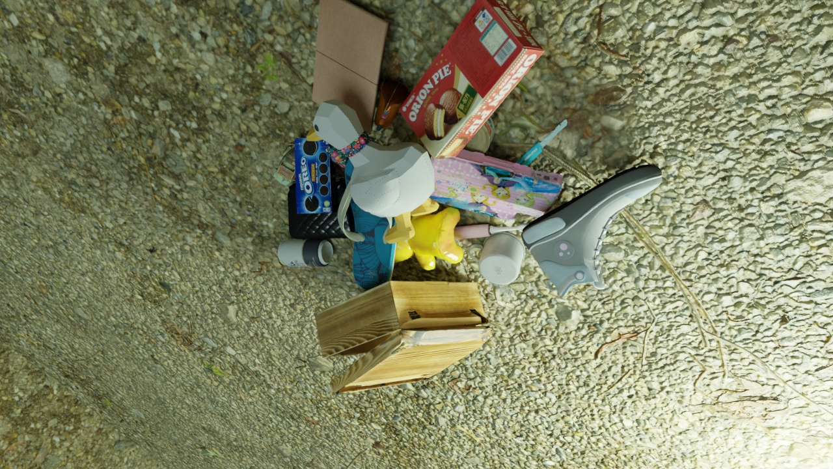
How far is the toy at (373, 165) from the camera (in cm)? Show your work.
Edges: (312, 121), (434, 188)
Actual size parallel to the image plane ≈ 23.6 cm
Size in pixels = sqrt((434 - 312)^2 + (188 - 121)^2) = 139 px
Focal length ≈ 600 px
Distance from the camera = focal length * actual size / size in pixels = 600 * 23.6 / 139 = 101.9 cm
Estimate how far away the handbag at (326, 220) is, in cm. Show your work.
Edges: (288, 211), (352, 211)
Actual size parallel to the image plane ≈ 13.3 cm
Size in pixels = 352 - 288 = 64 px
Distance from the camera = focal length * actual size / size in pixels = 600 * 13.3 / 64 = 124.7 cm
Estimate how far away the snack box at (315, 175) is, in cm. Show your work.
Edges: (312, 141), (314, 214)
Actual size parallel to the image plane ≈ 14.3 cm
Size in pixels = sqrt((314 - 312)^2 + (214 - 141)^2) = 73 px
Distance from the camera = focal length * actual size / size in pixels = 600 * 14.3 / 73 = 117.5 cm
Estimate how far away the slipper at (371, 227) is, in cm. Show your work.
Edges: (350, 160), (361, 287)
Actual size parallel to the image plane ≈ 24.2 cm
Size in pixels = sqrt((361 - 350)^2 + (287 - 160)^2) = 127 px
Distance from the camera = focal length * actual size / size in pixels = 600 * 24.2 / 127 = 114.3 cm
